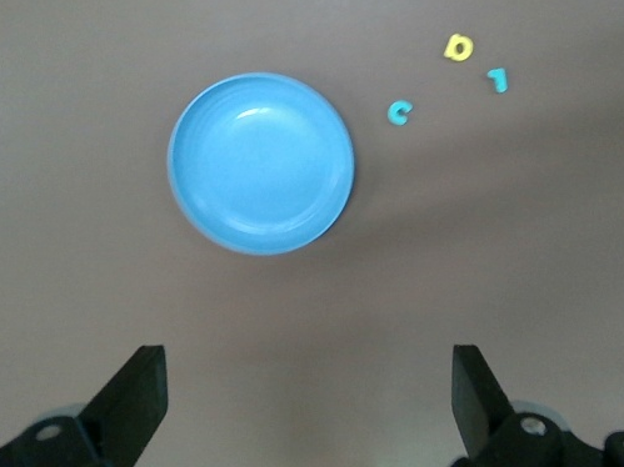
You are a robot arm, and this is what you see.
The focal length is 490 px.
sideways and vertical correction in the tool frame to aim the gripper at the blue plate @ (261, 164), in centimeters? In the gripper frame, pointing the fingers straight at the blue plate @ (261, 164) calls for a shift of 7.8cm to the left and 3.9cm up.
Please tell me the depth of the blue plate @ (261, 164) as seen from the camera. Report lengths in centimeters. The camera is 53.8cm from the blue plate @ (261, 164).
